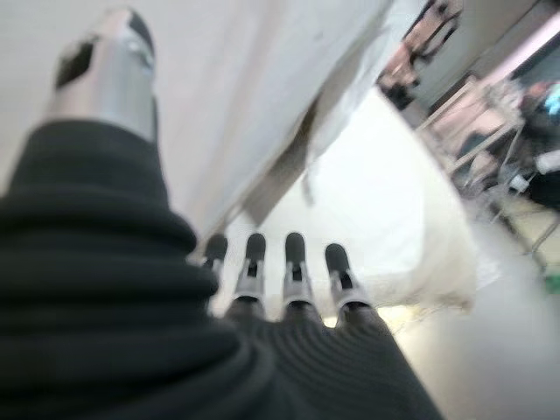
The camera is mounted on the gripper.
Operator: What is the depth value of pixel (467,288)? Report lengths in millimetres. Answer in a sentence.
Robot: Pixel (467,288) has a depth from the camera of 858 millimetres.
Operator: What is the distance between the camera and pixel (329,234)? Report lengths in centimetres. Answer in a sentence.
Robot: Along the camera's viewing axis, pixel (329,234) is 47.5 centimetres out.
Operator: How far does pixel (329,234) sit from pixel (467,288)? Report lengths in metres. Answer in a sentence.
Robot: Pixel (329,234) lies at a distance from pixel (467,288) of about 0.711 metres.
